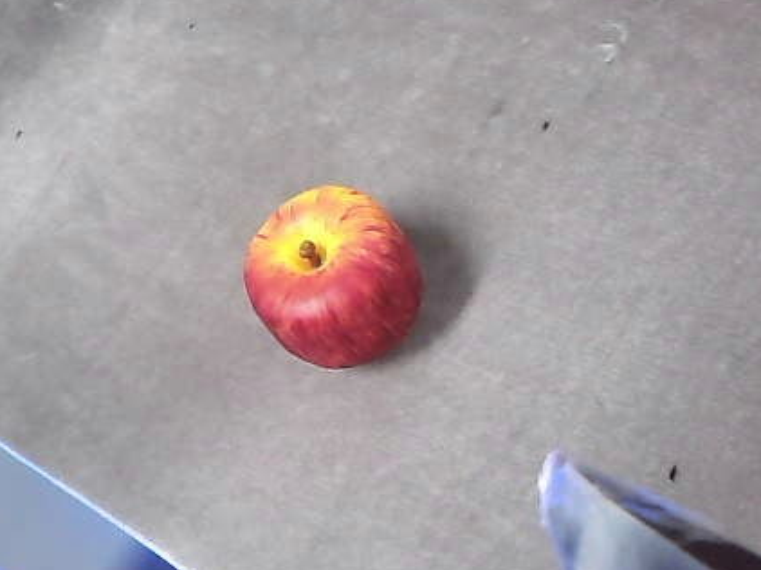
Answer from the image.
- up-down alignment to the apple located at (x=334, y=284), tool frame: 2.8 centimetres down
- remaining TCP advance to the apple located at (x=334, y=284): 17.9 centimetres
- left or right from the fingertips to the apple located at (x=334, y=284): right
